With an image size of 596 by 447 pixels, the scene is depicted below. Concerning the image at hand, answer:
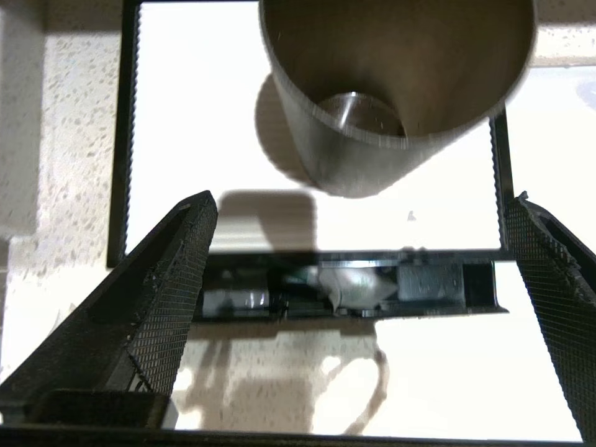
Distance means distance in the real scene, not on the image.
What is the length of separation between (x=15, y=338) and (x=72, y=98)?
168 mm

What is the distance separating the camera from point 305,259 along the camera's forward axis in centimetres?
20.8

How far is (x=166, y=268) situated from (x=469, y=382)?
0.242 meters

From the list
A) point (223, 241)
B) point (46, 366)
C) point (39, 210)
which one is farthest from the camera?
point (39, 210)

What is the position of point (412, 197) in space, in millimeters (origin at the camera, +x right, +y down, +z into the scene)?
(61, -14, 212)

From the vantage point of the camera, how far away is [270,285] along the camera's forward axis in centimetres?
22.9

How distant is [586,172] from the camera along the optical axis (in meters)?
0.426

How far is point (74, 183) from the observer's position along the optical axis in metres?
0.291

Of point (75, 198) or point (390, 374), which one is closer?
point (390, 374)

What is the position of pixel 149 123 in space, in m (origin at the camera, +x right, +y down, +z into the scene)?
(-0.080, -0.054, 0.226)

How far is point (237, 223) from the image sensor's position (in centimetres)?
21.3

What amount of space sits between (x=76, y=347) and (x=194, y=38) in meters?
0.205

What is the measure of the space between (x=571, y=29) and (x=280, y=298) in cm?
30.1

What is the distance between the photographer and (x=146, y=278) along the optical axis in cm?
8.9

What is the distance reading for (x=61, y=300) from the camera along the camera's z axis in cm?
27.7

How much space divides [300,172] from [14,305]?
0.698ft

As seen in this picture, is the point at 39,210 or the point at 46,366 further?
the point at 39,210

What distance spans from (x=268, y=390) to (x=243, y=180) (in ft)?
0.458

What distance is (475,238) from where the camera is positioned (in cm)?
20.7

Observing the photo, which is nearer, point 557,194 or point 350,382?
point 350,382

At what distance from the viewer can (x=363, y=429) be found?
255 millimetres

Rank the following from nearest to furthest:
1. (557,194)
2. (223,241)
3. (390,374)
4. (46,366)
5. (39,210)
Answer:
(46,366), (223,241), (390,374), (39,210), (557,194)

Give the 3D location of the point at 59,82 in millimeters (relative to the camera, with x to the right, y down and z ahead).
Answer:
(-171, -102, 303)
